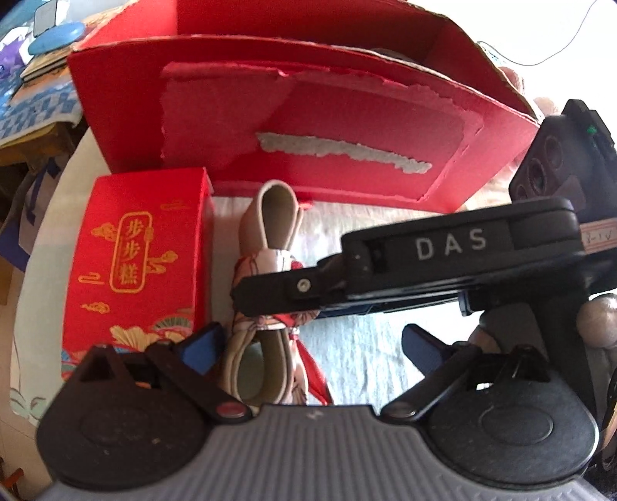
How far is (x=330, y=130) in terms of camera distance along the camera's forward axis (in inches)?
5.99

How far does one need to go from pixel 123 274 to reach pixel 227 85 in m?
0.110

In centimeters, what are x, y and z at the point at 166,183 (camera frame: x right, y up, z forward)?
(-9.1, 4.4, 15.1)

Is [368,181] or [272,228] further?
[368,181]

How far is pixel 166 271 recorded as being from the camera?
0.135 meters

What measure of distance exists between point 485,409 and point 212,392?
0.070 metres

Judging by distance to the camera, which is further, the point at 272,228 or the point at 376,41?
the point at 376,41

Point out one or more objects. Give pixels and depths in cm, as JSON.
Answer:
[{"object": "small red carton", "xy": [142, 254], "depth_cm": 13.4}, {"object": "cloth-covered counter", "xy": [355, 347], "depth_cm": 18.4}, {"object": "big red box", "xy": [309, 127], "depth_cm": 14.9}]

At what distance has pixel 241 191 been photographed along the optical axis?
0.657 feet

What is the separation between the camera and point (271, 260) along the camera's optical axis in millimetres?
146

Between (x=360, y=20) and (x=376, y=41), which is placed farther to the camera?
(x=376, y=41)

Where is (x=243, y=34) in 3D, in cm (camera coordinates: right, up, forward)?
(-8.0, 23.5, 22.9)

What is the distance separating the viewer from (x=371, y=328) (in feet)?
0.628

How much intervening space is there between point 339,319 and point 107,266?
0.149m

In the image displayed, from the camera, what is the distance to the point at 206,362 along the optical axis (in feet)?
0.366

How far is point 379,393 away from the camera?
175 millimetres

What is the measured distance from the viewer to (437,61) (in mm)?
244

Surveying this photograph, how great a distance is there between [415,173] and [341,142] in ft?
0.212
